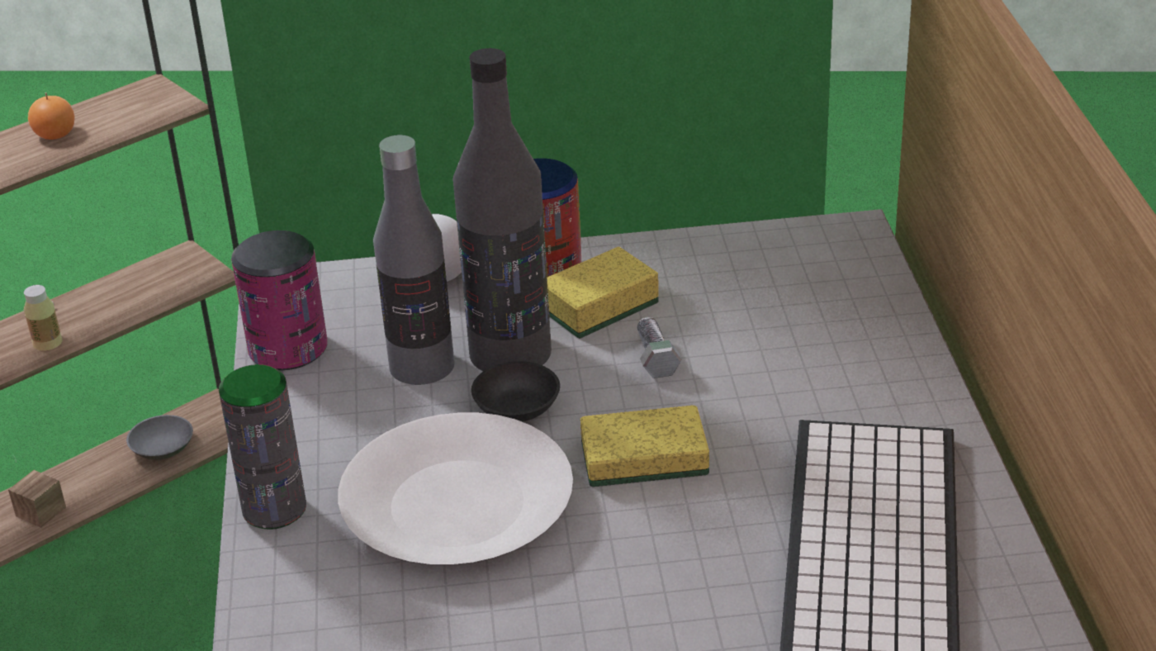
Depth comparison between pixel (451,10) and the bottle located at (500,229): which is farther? pixel (451,10)
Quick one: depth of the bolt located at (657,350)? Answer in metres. 1.62
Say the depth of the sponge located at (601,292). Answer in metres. 1.69
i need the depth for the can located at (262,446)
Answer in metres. 1.43
